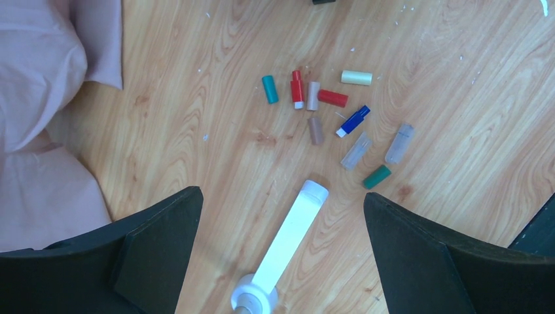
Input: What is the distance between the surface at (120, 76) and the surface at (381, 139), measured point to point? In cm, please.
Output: 34.1 cm.
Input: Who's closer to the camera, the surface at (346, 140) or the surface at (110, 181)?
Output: The surface at (346, 140).
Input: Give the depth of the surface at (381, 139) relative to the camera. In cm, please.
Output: 30.3 cm.
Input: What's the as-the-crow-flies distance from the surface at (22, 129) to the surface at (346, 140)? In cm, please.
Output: 35.2 cm.
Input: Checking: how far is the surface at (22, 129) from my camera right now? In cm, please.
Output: 30.1 cm.
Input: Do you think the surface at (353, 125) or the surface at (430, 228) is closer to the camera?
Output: The surface at (430, 228).
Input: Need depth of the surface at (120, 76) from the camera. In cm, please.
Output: 37.3 cm.
